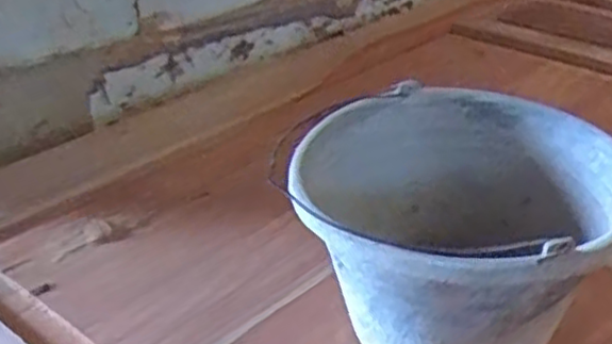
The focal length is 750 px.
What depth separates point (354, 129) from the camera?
615 millimetres

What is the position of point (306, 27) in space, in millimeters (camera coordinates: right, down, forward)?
(1, -279, 1473)

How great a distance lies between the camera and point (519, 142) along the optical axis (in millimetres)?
642

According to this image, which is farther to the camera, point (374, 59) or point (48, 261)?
point (374, 59)

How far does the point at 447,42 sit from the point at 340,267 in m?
0.797

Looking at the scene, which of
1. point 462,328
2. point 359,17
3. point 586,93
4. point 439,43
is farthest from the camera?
point 359,17

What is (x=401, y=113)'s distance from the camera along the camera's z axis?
640 millimetres

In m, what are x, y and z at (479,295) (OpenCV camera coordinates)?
(0.113, 0.081, 0.484)

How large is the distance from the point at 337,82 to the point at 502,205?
1.856 feet

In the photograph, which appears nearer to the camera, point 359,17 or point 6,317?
point 6,317

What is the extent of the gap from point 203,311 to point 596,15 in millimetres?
1200

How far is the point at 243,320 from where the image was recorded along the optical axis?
65.3 centimetres

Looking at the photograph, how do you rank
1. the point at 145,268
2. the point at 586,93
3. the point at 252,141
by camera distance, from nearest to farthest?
1. the point at 145,268
2. the point at 252,141
3. the point at 586,93

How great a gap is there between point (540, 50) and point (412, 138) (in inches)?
27.50

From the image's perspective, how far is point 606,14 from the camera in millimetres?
1554

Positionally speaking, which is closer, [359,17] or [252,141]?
[252,141]

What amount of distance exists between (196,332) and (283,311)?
0.255 ft

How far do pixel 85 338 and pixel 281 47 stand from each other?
0.873 metres

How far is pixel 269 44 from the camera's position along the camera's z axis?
1419mm

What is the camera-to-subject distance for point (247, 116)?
3.512 feet

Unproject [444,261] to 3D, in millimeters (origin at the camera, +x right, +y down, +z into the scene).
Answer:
(84, 54, 453)

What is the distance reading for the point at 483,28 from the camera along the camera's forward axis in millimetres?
1305

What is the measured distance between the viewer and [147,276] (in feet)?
2.325
